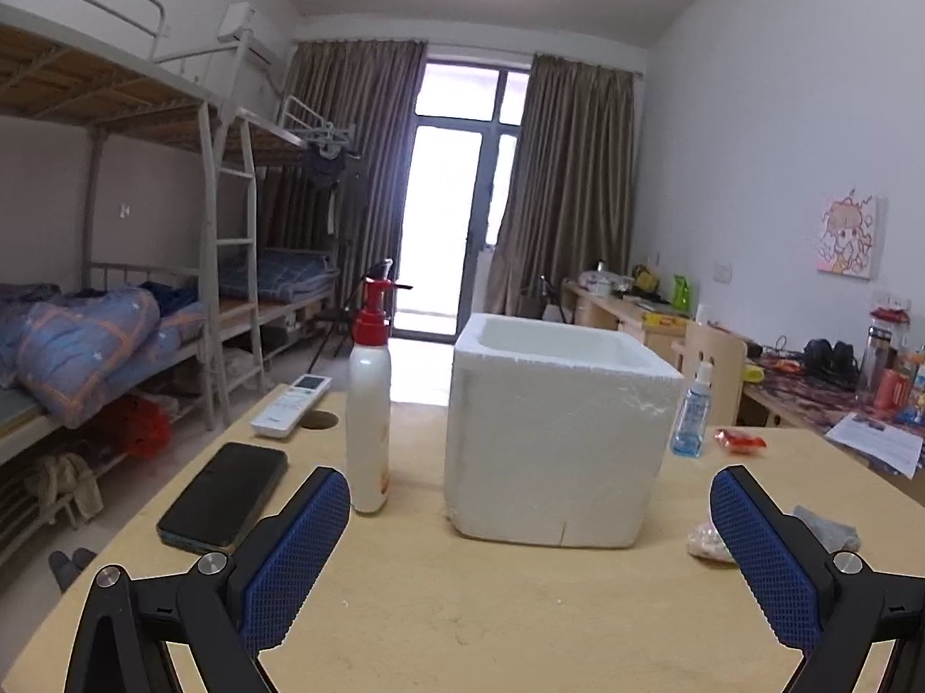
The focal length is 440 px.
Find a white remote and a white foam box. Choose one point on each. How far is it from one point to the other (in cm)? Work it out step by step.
White remote: pixel (286, 410), depth ≈ 46.1 cm
White foam box: pixel (562, 416), depth ≈ 31.5 cm
Offset across the image ≈ 31.4 cm
Depth offset = 46.1 - 31.5 = 14.6 cm
Total distance = sqrt(offset across the image^2 + depth offset^2) = sqrt(31.4^2 + 14.6^2) = 34.6 cm
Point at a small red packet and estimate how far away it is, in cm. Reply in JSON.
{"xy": [736, 442], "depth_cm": 57.5}
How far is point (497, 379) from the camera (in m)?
0.307
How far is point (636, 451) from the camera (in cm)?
32.5
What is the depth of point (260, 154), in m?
2.525
